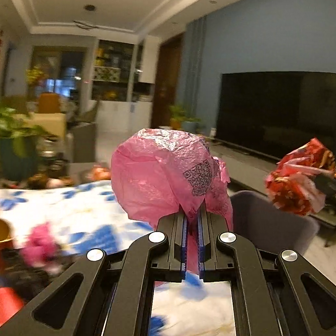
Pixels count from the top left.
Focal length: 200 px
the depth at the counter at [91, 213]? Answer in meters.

0.40

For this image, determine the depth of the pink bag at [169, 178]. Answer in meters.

0.10

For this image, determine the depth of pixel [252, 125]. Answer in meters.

1.83

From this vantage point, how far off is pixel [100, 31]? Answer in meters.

3.84

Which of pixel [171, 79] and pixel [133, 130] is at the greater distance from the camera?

pixel [133, 130]

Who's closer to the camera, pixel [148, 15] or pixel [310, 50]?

pixel [310, 50]

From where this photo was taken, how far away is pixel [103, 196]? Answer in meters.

0.47

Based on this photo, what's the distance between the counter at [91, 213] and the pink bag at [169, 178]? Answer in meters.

0.35

